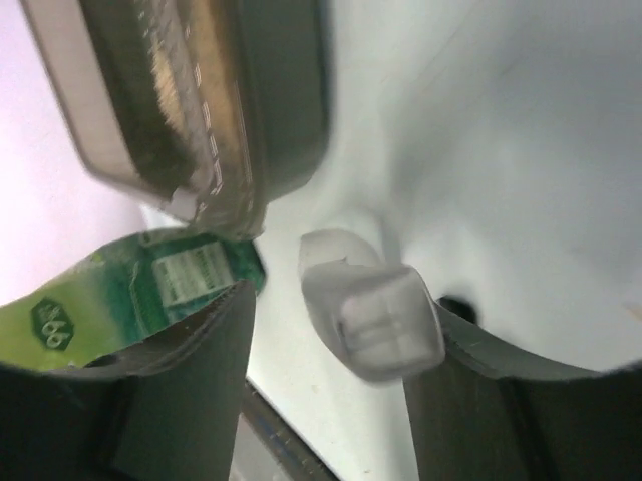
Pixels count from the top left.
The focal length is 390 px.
Input: What's the depth to the bag near <120, 291>? I need it in cm.
Output: Around 34.6 cm.
Input: Looking at this photo, what's the depth of the litter box near <201, 100>? I need it in cm.
Output: Somewhere near 18.2 cm.
Input: Quick one: depth of the spot at pixel <337, 196>? I need it in cm.
Output: Close to 25.0 cm.
Input: Which of the spot at pixel <567, 216> and the spot at pixel <496, 368> is at the greater distance from the camera?
Output: Looks like the spot at pixel <567, 216>.
Input: Say how far the litter box near <201, 100> is from the bag near <120, 291>. I need it in cm.
Output: That's roughly 23.3 cm.
Input: Find the distance between the spot at pixel <452, 42> and the camera. I need it in cm.
Output: Around 15.1 cm.
Input: Who's farther from the camera here, the spot at pixel <554, 383> or the spot at pixel <191, 56>?
Output: The more distant is the spot at pixel <191, 56>.
Input: How far from the camera would you say the spot at pixel <102, 148> is? I need it in cm.
Output: About 42.2 cm.
